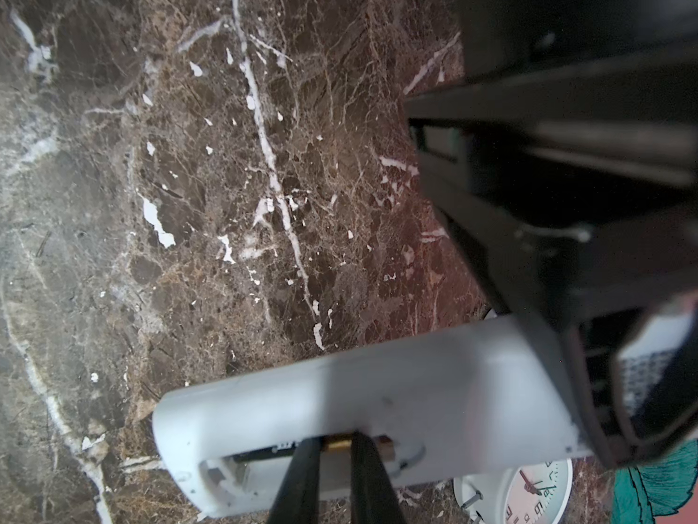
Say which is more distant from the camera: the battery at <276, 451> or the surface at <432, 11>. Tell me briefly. The surface at <432, 11> is more distant.
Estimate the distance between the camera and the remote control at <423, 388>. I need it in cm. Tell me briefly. Approximately 8.0 cm.
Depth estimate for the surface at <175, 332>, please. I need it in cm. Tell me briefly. I'd say 20.2 cm.
